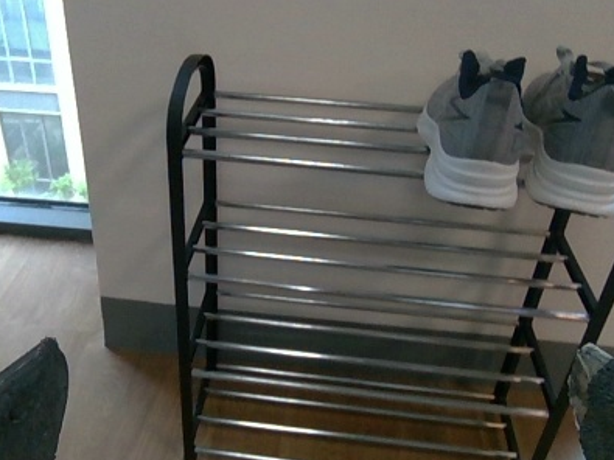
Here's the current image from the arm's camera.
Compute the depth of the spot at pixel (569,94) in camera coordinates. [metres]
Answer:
The spot at pixel (569,94) sits about 0.568 m away.
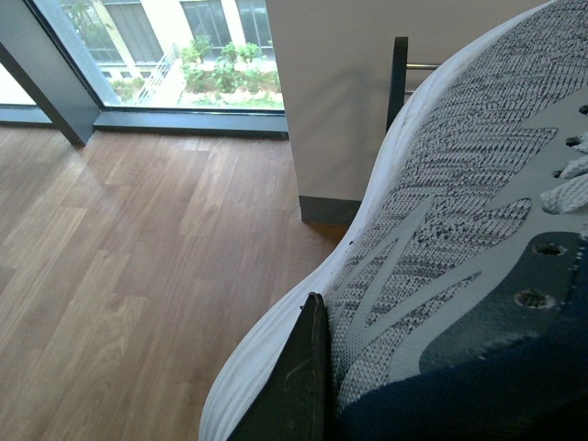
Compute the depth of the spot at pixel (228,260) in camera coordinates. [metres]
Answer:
The spot at pixel (228,260) sits about 0.934 m away.
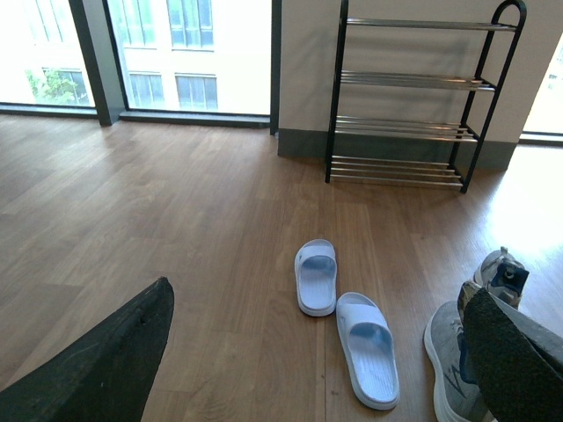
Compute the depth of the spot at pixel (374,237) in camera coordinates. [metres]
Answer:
The spot at pixel (374,237) sits about 0.953 m away.
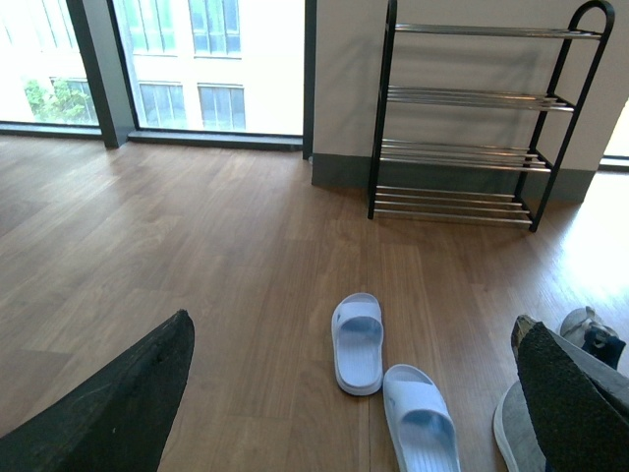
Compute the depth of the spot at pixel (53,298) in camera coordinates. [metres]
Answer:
The spot at pixel (53,298) sits about 0.853 m away.
